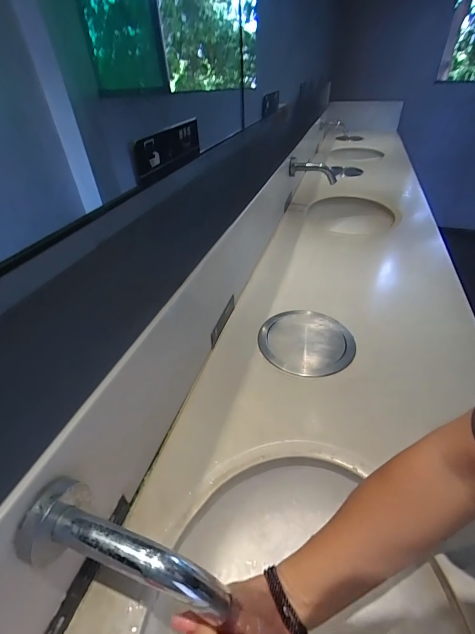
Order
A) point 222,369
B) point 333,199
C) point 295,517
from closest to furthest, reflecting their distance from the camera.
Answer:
point 295,517 < point 222,369 < point 333,199

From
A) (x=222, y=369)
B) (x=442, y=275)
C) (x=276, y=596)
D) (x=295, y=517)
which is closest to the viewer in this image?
(x=276, y=596)

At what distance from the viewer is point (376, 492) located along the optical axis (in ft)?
1.028

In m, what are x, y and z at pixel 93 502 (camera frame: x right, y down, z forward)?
(-0.174, 0.224, 0.392)

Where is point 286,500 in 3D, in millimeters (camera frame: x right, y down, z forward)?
(81, 300, 530)

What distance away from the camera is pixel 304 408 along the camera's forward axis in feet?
1.859

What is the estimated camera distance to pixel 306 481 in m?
0.523

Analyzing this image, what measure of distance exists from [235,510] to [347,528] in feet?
0.844

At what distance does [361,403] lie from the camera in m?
0.564

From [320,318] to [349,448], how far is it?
300 millimetres

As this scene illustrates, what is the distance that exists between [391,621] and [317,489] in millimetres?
171

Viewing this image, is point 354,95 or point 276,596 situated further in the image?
point 354,95

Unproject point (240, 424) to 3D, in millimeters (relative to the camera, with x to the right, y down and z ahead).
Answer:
(5, 181, 545)

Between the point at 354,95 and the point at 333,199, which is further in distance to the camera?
the point at 354,95

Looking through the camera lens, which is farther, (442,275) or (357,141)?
(357,141)

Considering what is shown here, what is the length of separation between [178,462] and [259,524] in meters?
0.179

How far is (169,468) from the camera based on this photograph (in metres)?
0.480

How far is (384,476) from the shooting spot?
32.0 cm

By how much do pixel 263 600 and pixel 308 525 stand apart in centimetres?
23.3

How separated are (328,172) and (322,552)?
111.6 cm

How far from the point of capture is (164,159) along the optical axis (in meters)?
0.354

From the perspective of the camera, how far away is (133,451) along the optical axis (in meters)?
0.472

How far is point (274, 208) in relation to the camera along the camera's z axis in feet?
4.066
